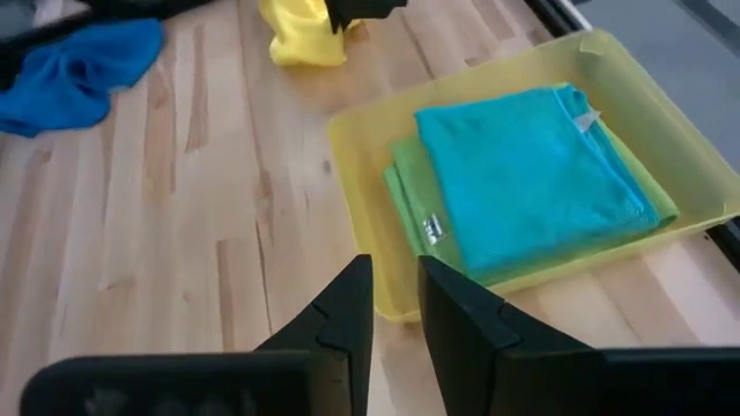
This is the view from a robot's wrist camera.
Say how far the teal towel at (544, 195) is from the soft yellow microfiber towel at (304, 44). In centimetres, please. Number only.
31.3
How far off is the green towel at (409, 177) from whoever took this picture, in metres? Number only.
0.354
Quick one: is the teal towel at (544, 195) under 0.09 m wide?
Nope
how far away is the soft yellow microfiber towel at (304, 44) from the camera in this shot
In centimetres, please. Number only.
43.8
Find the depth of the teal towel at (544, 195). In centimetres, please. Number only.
29.7
